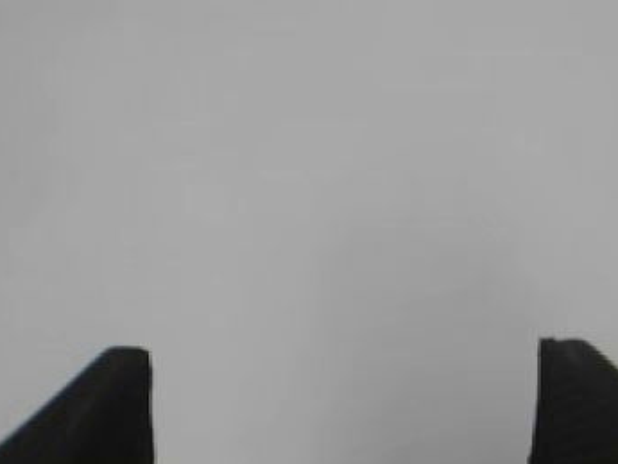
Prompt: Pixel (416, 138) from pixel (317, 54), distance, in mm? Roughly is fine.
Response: 69 mm.

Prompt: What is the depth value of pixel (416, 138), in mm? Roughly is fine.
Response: 399 mm.

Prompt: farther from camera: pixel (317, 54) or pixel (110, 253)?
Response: Pixel (317, 54).

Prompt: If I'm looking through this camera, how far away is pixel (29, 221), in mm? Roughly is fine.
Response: 371 mm.

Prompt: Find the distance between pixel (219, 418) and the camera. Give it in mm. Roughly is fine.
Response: 323 mm.

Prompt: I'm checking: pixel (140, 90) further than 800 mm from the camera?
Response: No.

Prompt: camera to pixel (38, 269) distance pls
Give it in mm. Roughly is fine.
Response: 358 mm.

